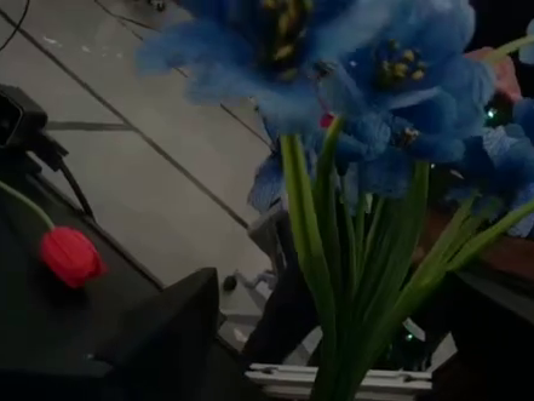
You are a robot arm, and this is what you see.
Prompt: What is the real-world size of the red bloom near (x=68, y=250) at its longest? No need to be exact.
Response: 4cm.

